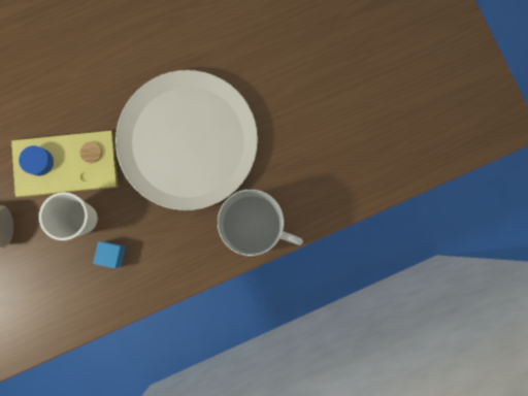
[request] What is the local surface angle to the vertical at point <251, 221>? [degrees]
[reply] 90
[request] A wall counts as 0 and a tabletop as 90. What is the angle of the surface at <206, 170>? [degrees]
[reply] 90
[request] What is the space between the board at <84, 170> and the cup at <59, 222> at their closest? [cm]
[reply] 1.9
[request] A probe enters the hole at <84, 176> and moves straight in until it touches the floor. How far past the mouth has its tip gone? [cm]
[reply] 0.4
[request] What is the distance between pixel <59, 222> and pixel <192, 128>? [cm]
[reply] 25.3
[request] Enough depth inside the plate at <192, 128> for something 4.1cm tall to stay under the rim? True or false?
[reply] False.
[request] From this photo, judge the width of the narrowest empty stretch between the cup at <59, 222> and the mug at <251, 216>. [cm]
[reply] 19.0
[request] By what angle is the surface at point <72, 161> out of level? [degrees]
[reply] 0
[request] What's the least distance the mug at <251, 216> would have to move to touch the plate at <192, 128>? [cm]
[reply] 1.0
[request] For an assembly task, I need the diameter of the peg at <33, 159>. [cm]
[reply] 4.5
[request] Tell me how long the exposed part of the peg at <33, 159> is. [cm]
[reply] 2.5
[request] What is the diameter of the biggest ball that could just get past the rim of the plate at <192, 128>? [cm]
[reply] 22.1
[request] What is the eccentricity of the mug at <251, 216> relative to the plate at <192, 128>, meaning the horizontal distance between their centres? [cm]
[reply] 16.9
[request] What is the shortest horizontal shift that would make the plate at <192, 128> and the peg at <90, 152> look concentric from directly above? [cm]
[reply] 15.4
